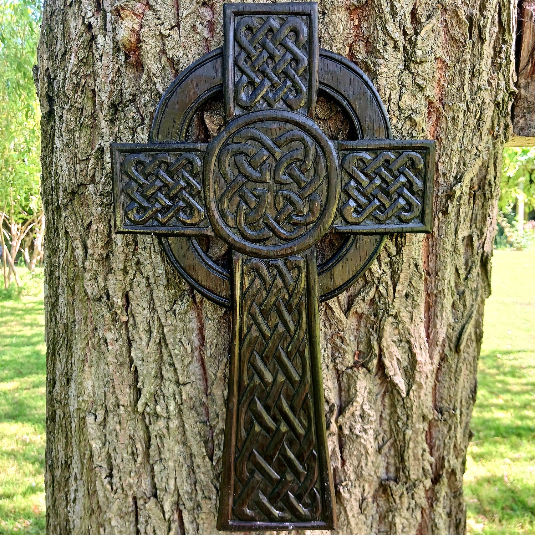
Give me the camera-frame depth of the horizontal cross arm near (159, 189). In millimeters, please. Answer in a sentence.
From the viewpoint of this photo, the horizontal cross arm near (159, 189) is 633 mm away.

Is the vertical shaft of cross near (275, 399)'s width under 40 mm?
No

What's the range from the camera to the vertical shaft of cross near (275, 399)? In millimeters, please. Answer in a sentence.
The vertical shaft of cross near (275, 399) is at a depth of 638 mm.

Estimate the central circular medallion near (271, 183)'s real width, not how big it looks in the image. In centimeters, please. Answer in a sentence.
The true width of the central circular medallion near (271, 183) is 11.4 cm.

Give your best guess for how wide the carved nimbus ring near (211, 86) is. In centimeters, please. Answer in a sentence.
The carved nimbus ring near (211, 86) has a width of 20.7 cm.

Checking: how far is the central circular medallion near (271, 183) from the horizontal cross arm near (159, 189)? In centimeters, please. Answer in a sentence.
Measured in 3D, the distance from the central circular medallion near (271, 183) to the horizontal cross arm near (159, 189) is 9.7 cm.

